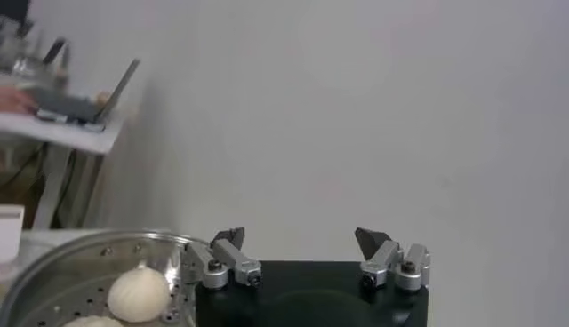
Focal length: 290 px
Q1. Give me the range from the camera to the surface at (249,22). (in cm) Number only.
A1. 83.2

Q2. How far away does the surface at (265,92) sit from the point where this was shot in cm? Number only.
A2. 75.3

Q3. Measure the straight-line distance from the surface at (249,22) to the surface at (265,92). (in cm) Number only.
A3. 24.2

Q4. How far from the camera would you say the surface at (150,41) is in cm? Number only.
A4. 125.1

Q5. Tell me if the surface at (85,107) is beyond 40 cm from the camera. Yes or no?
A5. Yes

